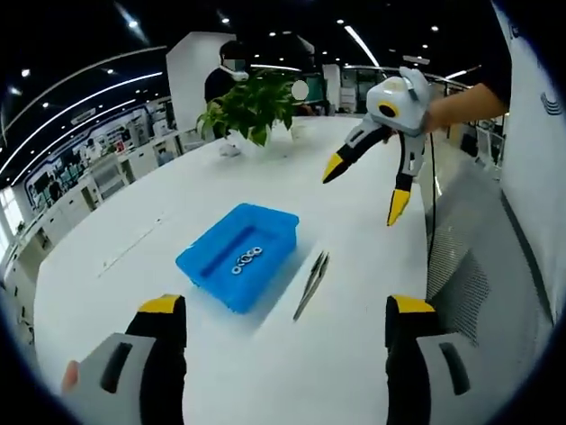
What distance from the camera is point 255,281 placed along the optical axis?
22.8 cm

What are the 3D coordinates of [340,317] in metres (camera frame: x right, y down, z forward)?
(0.072, 0.131, 0.205)

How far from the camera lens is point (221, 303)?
23.7 cm

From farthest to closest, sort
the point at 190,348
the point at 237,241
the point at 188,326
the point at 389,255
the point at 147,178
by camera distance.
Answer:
the point at 147,178, the point at 237,241, the point at 389,255, the point at 188,326, the point at 190,348

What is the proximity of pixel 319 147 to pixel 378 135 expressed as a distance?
57.4cm

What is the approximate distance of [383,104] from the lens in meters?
0.18

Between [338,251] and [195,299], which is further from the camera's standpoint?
[338,251]

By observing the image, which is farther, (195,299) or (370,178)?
(370,178)

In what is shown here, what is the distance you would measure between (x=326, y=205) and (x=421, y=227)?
0.709 ft

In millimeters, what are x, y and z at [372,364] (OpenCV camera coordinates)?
(100, 170, 145)

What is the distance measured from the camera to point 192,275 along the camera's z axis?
0.728ft

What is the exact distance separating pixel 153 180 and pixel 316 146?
0.77 metres

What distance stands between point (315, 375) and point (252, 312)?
11.7 cm

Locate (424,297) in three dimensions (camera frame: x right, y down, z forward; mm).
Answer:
(201, 121, 195)

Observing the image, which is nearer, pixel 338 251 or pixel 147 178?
pixel 338 251

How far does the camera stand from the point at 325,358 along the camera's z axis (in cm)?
16.3

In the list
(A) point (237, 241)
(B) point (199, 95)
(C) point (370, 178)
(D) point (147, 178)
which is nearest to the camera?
(A) point (237, 241)

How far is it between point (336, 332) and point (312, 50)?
86.96 inches

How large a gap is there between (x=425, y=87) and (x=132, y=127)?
3.66 m

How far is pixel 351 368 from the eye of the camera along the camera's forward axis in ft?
0.48

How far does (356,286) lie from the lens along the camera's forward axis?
238 mm

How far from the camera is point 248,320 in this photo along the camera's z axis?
216mm

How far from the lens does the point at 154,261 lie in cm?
31.1
